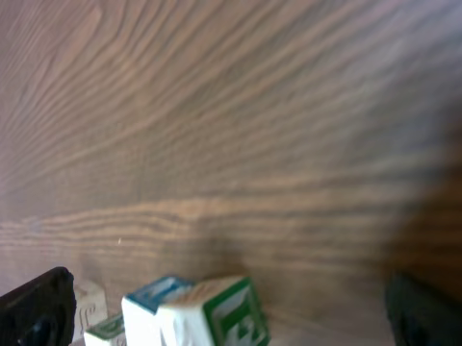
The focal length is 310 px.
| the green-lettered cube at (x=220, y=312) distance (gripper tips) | 1.4 inches |
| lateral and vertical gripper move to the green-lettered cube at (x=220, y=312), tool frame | 0.3 inches to the left; 1.2 inches down |
